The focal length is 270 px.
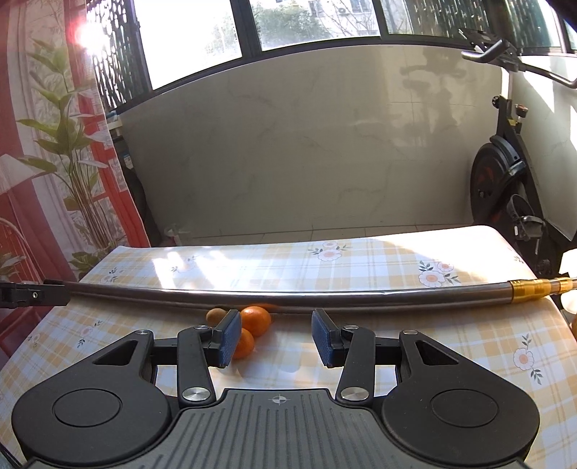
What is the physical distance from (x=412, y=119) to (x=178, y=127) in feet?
4.493

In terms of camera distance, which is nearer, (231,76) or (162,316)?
(162,316)

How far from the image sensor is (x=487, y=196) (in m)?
0.946

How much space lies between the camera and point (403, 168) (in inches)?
52.20

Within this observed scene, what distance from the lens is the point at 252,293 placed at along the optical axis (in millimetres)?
370

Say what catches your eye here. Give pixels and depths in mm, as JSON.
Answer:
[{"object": "steel pole", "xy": [289, 294], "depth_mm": 354}]

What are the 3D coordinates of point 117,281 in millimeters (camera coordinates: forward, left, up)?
(542, 362, -65)

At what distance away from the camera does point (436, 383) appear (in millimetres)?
56

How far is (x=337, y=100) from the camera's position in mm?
1225

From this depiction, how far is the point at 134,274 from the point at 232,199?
1.169 meters

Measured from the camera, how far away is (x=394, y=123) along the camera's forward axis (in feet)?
3.976

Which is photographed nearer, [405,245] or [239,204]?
[405,245]

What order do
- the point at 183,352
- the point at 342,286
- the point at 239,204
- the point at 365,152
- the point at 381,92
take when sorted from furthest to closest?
the point at 239,204 → the point at 365,152 → the point at 381,92 → the point at 342,286 → the point at 183,352

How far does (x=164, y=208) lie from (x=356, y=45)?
1.616 meters

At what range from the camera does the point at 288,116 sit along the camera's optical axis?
1.328 m

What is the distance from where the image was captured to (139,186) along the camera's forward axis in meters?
1.695

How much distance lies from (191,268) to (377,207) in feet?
4.112

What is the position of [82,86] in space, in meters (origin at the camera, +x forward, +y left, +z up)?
(0.742, 0.807, 0.695)
